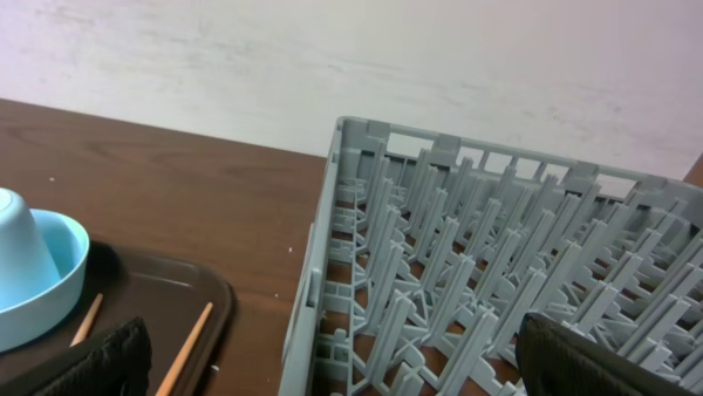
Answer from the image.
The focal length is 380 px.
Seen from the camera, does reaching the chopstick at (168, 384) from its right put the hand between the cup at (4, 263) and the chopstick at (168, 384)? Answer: no
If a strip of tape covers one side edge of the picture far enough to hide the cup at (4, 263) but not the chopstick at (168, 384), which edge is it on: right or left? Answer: left
